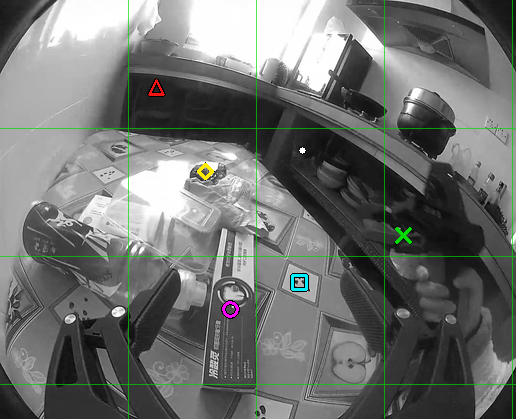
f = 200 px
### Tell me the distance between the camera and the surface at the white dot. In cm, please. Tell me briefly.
I'd say 117.0 centimetres.

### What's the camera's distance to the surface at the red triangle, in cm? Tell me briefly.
That's 108.8 centimetres.

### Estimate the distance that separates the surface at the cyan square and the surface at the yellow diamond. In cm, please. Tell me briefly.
The distance is about 25.6 centimetres.

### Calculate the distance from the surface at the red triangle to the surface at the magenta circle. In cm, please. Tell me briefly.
About 155.8 centimetres.

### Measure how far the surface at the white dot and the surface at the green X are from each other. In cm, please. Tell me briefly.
Somewhere around 104.4 centimetres.

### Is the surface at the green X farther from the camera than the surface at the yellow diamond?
no

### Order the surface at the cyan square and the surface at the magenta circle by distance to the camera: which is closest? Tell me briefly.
The surface at the magenta circle is closer.

